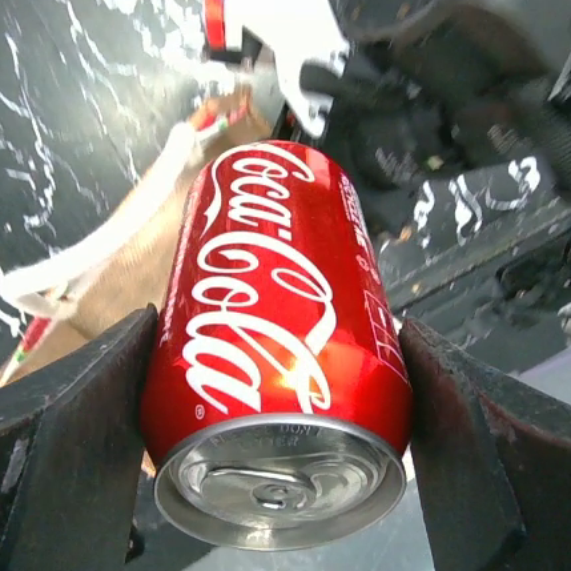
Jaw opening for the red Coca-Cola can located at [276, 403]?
Approximately 5.7 centimetres
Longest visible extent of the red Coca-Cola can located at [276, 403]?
Approximately 11.3 centimetres
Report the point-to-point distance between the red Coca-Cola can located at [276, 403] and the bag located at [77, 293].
Approximately 22.1 centimetres
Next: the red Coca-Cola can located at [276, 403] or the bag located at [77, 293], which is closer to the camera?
The red Coca-Cola can
